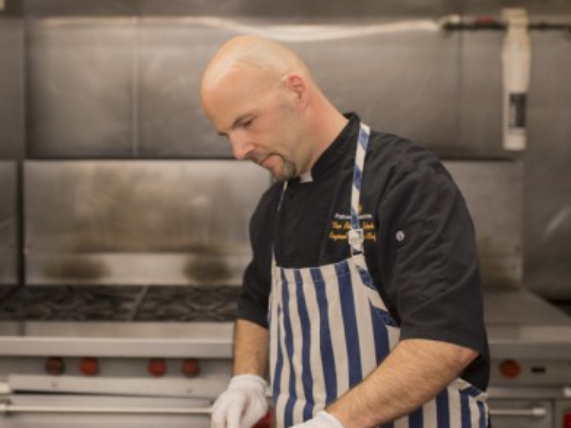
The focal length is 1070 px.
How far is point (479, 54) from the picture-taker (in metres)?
4.04

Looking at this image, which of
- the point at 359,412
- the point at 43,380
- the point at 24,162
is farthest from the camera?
the point at 24,162

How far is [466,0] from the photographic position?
403 centimetres

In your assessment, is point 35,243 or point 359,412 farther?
point 35,243

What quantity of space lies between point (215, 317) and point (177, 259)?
64cm

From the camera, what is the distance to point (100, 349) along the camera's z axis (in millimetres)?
3070

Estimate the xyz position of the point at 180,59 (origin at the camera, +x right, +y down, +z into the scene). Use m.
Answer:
(-0.40, -0.58, 4.03)

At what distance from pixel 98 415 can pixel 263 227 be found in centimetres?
100

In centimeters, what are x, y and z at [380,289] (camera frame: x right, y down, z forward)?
(19, 16, 220)

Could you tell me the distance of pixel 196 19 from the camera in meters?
4.01

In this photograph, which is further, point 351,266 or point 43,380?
point 43,380

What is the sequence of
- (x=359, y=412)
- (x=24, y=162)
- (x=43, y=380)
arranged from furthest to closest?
(x=24, y=162) > (x=43, y=380) > (x=359, y=412)

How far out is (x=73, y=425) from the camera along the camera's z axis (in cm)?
312

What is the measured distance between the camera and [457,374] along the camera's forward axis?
1987 mm

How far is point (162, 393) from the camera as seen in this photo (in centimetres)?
312

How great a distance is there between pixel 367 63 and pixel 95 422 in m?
1.74

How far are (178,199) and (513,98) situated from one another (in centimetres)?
124

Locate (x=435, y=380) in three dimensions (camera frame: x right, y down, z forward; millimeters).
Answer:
(273, 303, 1954)

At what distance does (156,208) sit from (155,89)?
1.53 ft

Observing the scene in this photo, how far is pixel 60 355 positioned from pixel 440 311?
1.49 m

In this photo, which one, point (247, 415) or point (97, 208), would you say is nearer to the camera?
point (247, 415)

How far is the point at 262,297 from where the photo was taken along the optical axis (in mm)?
2524

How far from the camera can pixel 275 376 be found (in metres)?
2.44
